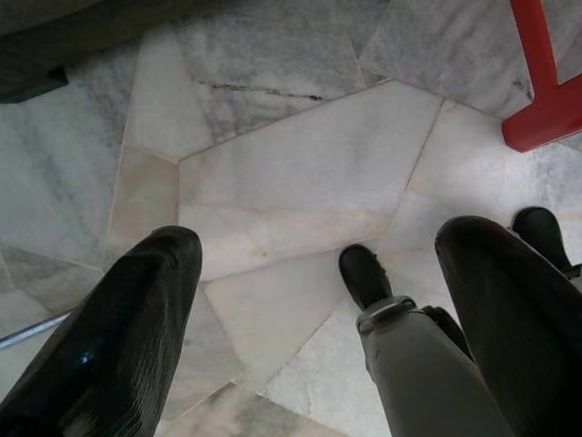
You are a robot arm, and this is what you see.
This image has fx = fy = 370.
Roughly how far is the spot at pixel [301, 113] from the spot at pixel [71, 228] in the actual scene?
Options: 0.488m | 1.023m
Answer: 0.488m
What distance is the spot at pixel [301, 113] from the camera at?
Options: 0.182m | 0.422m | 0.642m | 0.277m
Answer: 0.642m
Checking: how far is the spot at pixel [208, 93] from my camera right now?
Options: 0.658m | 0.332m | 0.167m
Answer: 0.658m
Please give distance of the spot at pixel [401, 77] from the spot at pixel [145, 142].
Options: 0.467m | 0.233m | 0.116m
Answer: 0.467m
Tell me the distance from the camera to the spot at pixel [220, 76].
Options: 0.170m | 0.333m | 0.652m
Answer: 0.652m
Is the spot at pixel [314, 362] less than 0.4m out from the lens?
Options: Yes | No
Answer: No
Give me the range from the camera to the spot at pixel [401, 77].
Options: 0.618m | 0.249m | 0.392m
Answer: 0.618m
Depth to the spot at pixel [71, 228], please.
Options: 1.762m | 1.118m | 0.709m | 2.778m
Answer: 0.709m
